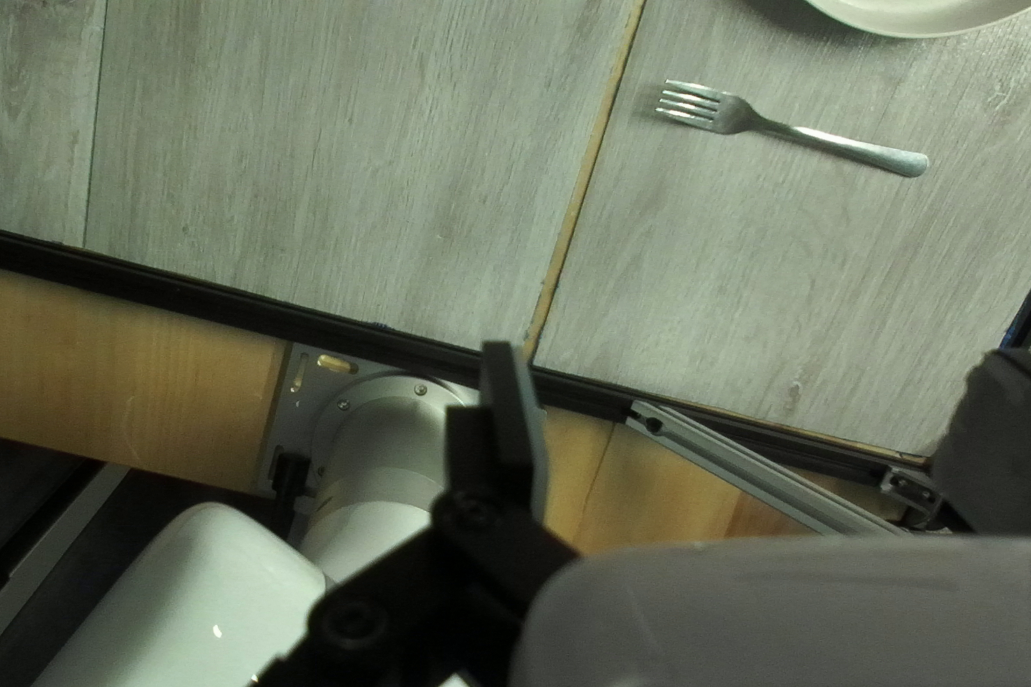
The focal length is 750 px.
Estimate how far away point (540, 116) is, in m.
0.47
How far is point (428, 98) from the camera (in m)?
0.47
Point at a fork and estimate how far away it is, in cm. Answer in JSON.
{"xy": [708, 108], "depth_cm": 46.6}
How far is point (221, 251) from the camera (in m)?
0.51
